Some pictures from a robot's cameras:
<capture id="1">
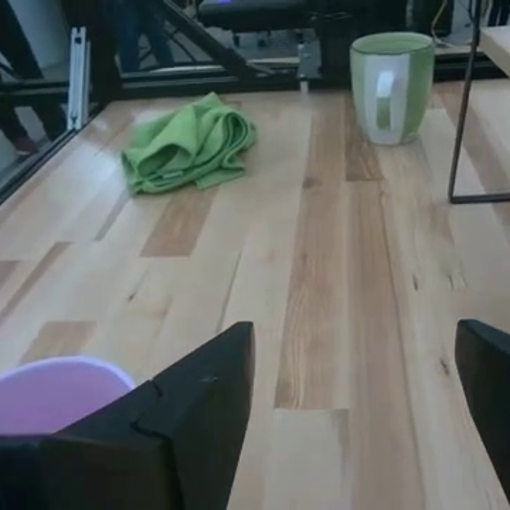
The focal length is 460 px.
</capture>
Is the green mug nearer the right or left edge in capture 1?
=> Right
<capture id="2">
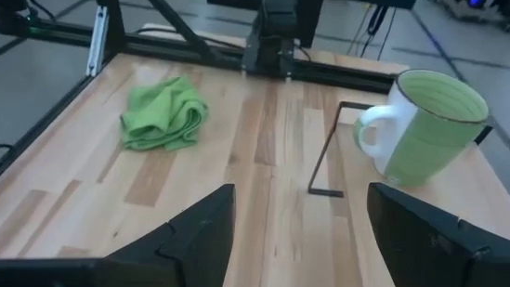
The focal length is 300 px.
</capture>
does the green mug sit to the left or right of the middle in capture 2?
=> Right
